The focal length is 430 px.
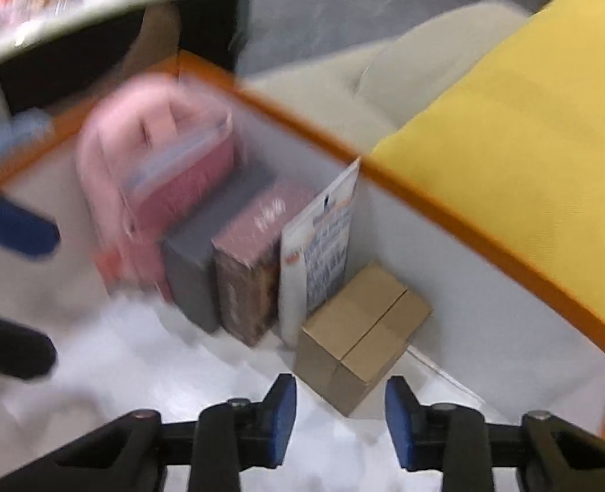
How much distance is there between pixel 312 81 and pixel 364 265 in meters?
0.334

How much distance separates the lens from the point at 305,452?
0.731 feet

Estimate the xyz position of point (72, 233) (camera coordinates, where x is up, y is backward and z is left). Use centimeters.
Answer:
(1.1, -25.4, 14.8)

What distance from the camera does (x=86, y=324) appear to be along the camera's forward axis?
0.257 metres

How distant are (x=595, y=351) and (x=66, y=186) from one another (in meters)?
0.294

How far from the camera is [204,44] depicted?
0.773 metres

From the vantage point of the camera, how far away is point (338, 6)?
155.8 centimetres

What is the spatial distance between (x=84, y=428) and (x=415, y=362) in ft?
0.674

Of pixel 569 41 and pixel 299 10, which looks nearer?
pixel 569 41

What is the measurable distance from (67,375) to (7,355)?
162mm

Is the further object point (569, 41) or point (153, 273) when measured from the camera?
point (569, 41)

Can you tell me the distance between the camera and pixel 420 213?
0.643ft

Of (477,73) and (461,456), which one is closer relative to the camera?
(461,456)

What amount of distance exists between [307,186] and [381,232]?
0.045 meters

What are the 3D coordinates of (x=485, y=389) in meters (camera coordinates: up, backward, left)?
(-0.084, -0.233, -0.108)

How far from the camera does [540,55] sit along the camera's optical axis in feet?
0.970

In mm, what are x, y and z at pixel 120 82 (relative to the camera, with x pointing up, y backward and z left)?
(170, -402, 189)

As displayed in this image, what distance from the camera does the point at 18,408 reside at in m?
0.216

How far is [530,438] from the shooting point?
7.6 centimetres

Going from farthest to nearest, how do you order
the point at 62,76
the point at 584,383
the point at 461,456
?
the point at 62,76
the point at 584,383
the point at 461,456

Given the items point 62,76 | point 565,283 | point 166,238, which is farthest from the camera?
point 62,76

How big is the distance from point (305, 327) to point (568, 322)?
4.91 inches

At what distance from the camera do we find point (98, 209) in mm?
235
